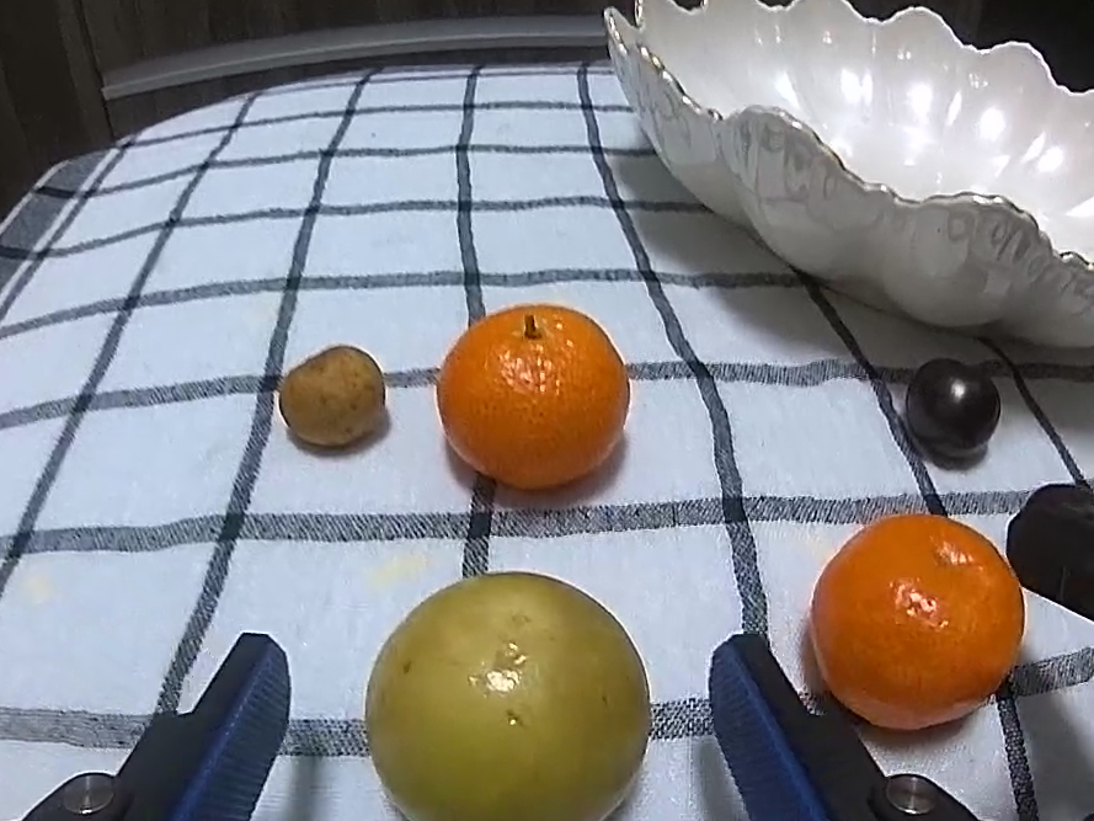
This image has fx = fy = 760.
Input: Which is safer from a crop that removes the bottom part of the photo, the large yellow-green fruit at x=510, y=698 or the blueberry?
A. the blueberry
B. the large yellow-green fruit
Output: A
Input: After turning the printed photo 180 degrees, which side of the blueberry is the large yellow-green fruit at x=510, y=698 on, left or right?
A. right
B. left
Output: A
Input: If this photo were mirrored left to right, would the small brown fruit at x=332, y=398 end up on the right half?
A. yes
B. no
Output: A
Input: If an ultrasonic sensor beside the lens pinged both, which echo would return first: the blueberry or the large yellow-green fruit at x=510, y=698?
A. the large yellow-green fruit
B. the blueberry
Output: A
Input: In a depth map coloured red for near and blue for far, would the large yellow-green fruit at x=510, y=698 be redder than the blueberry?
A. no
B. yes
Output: B
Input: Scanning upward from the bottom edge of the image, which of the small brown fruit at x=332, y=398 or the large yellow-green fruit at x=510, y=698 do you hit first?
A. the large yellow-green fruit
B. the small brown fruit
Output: A
